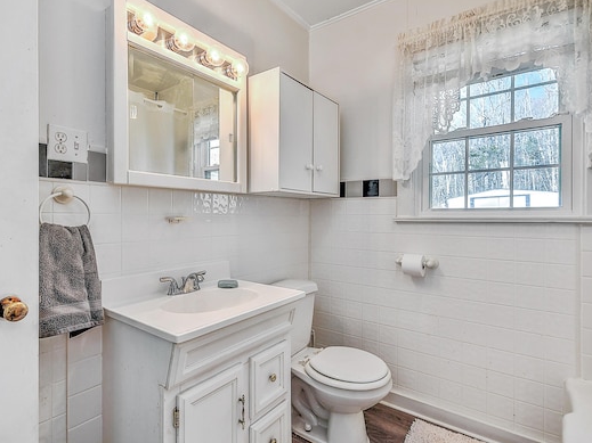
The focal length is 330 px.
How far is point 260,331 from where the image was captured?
1.33 m

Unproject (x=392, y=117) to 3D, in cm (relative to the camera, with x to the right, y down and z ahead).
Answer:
(58, -63, 199)

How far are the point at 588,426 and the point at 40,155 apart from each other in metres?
2.14

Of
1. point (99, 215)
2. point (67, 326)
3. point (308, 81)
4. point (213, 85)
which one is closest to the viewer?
point (67, 326)

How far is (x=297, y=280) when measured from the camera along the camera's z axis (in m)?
2.15

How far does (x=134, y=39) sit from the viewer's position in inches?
49.5

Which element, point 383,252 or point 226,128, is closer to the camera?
point 226,128

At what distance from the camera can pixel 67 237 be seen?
1.06m

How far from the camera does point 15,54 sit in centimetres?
73

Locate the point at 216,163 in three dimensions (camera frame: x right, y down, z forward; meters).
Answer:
(-0.40, -0.29, 1.60)

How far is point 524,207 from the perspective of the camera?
5.61ft

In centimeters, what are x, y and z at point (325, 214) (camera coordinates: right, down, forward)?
(21, -5, 230)

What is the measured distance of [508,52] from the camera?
164 centimetres

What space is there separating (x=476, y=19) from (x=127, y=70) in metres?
1.71

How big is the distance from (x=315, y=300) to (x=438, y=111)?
1.43 m

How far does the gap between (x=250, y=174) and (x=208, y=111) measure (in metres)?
0.38

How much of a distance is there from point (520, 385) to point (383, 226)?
1.06m

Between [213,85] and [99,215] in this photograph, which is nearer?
[99,215]

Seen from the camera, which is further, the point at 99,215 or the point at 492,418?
the point at 492,418

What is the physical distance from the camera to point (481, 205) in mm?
1819

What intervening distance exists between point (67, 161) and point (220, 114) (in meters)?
0.74

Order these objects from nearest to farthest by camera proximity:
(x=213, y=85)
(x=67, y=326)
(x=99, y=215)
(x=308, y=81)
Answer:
(x=67, y=326), (x=99, y=215), (x=213, y=85), (x=308, y=81)

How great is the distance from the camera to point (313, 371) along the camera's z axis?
65.0 inches
